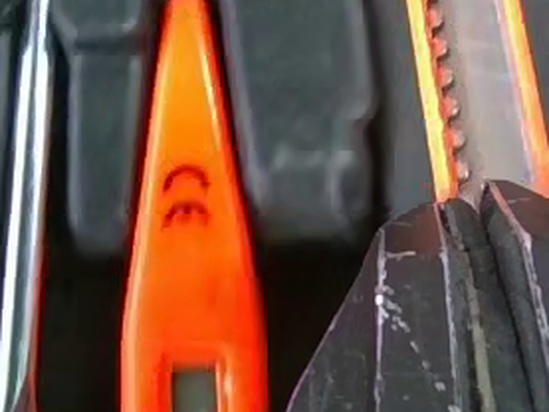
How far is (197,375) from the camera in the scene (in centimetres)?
9.7

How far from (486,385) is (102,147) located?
63mm

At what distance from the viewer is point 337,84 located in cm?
10.7

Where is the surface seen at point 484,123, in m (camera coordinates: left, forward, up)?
(-0.029, 0.104, 0.011)

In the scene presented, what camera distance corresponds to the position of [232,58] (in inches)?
4.29

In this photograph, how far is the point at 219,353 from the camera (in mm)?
98

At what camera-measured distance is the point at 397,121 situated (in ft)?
0.35

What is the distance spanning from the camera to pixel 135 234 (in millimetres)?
104

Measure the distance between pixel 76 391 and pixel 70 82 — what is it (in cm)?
4.0

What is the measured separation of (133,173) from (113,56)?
17 millimetres

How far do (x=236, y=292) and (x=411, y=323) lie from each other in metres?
0.04

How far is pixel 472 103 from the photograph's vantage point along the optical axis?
4.15 inches

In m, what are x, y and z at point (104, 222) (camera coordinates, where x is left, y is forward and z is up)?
(0.021, 0.105, -0.002)

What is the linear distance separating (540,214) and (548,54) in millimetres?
29

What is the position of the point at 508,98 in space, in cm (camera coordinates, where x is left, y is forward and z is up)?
(-3.2, 10.4, 1.5)

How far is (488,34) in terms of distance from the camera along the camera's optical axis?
0.11 meters

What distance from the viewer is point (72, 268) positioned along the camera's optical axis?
0.346 ft

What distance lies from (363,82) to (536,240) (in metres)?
0.04
